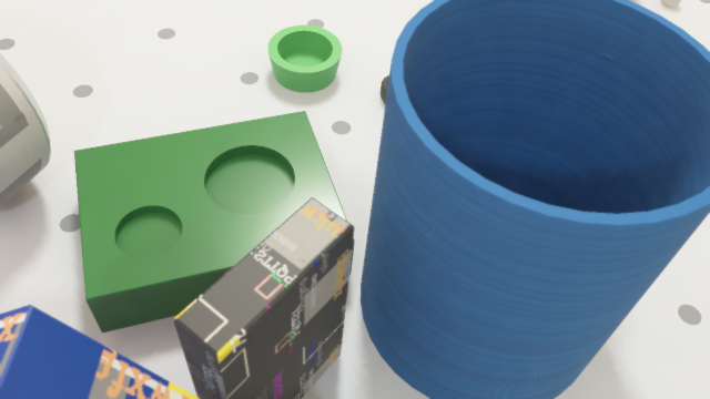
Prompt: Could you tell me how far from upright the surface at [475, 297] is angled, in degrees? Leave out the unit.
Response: 0

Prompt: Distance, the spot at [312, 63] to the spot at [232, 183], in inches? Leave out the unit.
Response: 4

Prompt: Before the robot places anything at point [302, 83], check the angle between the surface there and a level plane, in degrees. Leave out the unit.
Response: 81

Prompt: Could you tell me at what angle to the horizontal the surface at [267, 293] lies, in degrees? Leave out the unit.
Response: 0

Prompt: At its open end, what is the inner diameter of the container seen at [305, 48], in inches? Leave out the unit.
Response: 1

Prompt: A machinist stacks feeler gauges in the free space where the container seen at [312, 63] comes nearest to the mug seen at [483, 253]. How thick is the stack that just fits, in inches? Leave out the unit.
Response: 3

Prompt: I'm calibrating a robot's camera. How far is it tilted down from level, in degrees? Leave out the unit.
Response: 51

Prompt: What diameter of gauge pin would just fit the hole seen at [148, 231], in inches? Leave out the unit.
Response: 1

